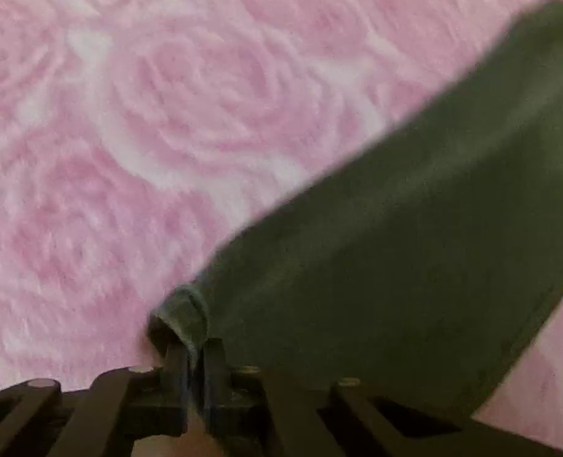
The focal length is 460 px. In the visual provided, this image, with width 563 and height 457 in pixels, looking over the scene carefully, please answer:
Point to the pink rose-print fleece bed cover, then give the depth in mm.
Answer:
[21, 153], 208 mm

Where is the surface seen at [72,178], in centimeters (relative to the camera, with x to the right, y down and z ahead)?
(-10.3, -2.6, 21.1)

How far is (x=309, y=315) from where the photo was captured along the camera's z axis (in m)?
0.196

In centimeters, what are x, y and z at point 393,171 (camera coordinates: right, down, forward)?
(6.1, -3.1, 24.1)

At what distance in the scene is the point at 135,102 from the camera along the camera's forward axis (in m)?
0.241

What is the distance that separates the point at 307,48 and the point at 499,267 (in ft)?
0.614

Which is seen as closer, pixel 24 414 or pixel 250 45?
pixel 24 414

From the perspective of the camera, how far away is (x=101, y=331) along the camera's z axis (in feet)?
0.601

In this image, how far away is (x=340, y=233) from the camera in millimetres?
215

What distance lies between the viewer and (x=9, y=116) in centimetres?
21.5

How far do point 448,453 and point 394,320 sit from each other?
0.143 meters

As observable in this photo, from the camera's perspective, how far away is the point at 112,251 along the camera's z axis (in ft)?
0.658

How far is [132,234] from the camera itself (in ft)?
0.679

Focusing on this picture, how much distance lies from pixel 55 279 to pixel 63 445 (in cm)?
14.1

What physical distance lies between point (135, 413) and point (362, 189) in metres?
0.168

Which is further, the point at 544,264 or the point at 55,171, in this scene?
the point at 544,264

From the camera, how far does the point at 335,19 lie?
0.324 m

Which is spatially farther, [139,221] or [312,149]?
[312,149]
